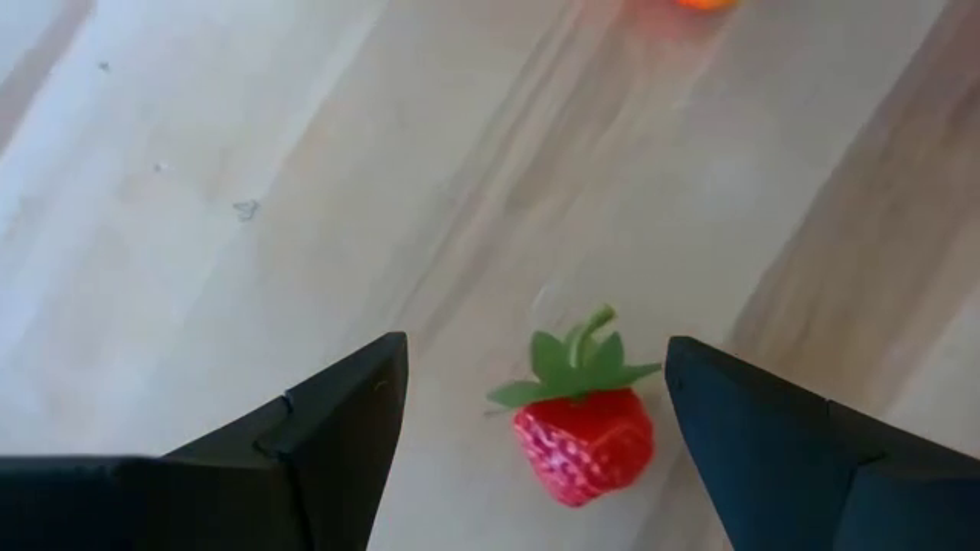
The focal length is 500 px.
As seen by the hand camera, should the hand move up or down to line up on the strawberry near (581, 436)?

down

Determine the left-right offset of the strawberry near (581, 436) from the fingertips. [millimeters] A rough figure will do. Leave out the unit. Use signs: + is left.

-9

